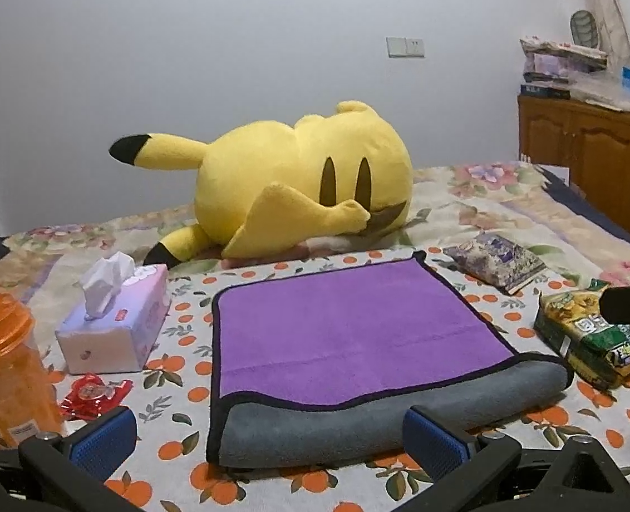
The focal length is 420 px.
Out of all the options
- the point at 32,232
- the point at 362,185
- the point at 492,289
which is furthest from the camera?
the point at 32,232

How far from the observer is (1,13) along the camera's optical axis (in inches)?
47.80

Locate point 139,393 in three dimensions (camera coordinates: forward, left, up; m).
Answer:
(0.354, 0.166, -0.129)

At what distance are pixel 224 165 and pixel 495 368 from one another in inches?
19.80

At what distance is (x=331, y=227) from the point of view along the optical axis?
650 millimetres

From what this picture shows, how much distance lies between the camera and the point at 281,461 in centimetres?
26.2

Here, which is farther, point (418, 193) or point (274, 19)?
point (274, 19)

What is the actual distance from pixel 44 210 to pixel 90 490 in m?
1.953

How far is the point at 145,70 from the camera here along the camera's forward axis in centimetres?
149.2

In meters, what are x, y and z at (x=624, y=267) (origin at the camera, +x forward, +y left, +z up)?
(0.592, -0.558, 0.003)

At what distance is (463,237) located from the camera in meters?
0.718

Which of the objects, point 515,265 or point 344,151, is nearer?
point 515,265

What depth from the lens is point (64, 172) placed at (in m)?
1.563

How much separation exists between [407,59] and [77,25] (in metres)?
1.419

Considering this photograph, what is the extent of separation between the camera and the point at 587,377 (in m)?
0.327

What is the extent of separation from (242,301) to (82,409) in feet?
0.786

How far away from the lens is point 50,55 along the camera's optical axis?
4.468 ft

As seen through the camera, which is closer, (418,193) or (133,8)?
(418,193)

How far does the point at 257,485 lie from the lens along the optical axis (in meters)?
0.256

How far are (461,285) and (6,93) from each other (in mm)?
1924

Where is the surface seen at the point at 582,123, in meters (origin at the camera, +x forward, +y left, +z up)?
(1.391, -1.110, 0.581)

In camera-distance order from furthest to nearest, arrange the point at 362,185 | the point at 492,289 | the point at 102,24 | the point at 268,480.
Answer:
the point at 102,24
the point at 362,185
the point at 492,289
the point at 268,480

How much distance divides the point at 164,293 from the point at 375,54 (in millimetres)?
1545
